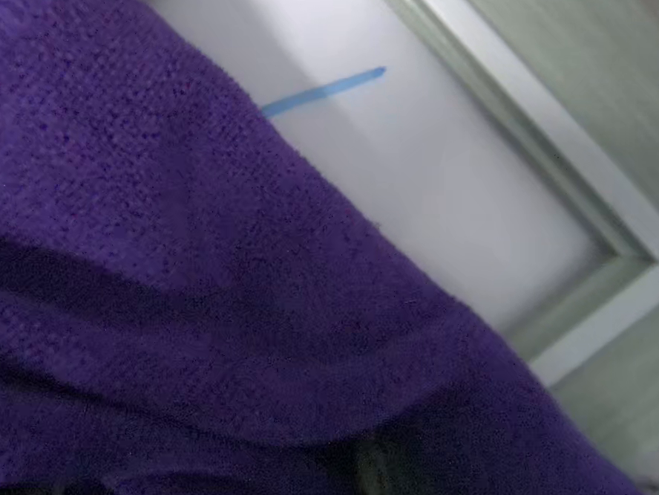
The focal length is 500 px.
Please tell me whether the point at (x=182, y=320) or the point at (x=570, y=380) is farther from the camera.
The point at (x=570, y=380).
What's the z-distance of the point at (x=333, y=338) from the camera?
9.7 centimetres.
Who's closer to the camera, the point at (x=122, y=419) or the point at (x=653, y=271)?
The point at (x=122, y=419).
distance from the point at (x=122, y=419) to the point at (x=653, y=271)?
9.9 centimetres.
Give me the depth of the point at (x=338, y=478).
9.8 centimetres.
